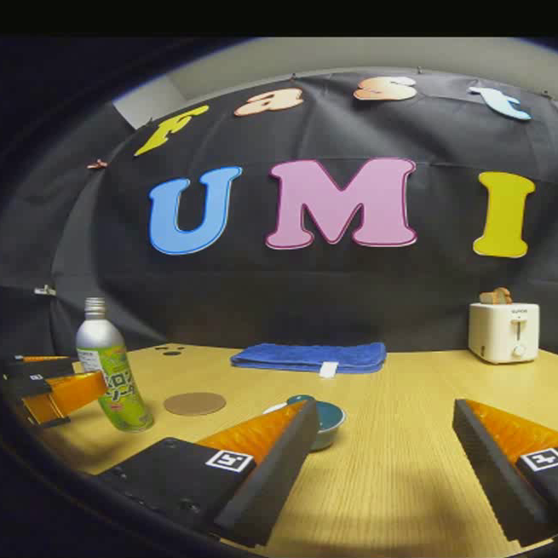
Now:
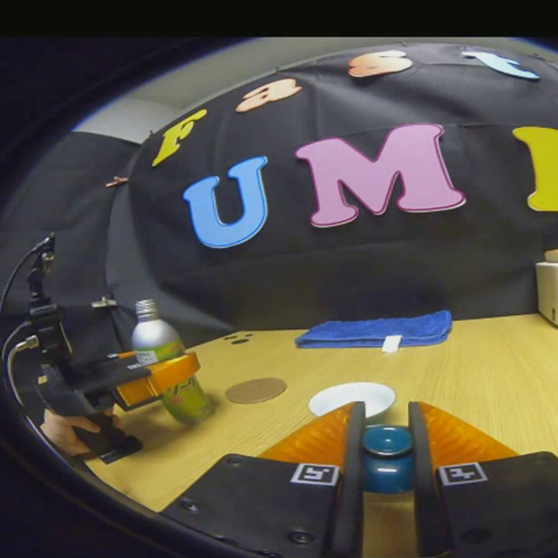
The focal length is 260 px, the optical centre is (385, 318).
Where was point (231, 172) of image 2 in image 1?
[203, 178]
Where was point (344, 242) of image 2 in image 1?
[292, 266]
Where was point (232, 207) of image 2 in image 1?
[193, 214]
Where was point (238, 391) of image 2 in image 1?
[177, 403]
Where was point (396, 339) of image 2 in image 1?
[333, 365]
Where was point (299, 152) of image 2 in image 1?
[274, 169]
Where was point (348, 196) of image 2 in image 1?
[308, 221]
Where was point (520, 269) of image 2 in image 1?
[454, 309]
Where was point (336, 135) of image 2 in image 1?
[314, 157]
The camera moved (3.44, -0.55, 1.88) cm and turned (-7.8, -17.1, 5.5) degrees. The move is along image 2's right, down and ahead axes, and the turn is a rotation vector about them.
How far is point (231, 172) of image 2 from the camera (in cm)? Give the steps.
Match in image 1: (203, 178)
Lens distortion: too large to triangulate
Depth by eye ~ 51.3 cm
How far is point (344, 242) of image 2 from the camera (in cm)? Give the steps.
Match in image 1: (292, 266)
Lens distortion: too large to triangulate
Depth by eye ~ 60.5 cm
